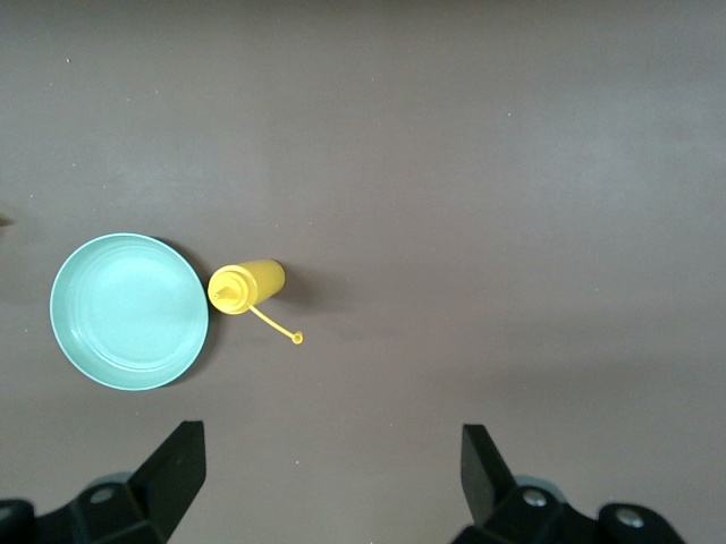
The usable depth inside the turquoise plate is 1.9 centimetres.
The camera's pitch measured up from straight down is 6 deg.
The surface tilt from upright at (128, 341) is 88 deg.
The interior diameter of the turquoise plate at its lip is 18.7 centimetres.
